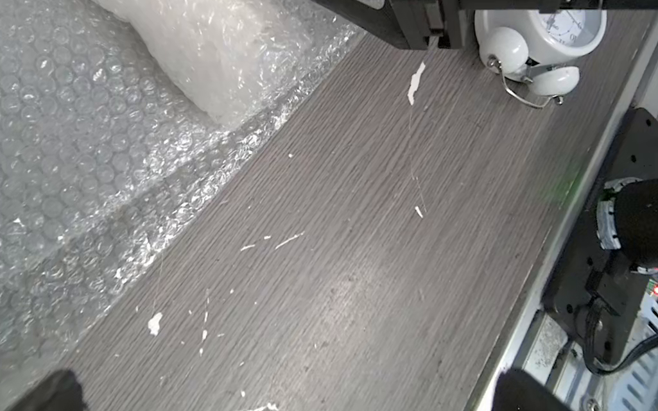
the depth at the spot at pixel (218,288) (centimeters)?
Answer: 25.6
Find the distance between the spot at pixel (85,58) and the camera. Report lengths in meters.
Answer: 0.222
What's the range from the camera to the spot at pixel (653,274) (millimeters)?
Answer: 373
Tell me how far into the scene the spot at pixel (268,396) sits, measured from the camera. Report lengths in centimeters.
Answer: 26.3
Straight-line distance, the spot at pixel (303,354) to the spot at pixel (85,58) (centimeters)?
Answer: 20.8
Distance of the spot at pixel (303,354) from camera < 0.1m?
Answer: no
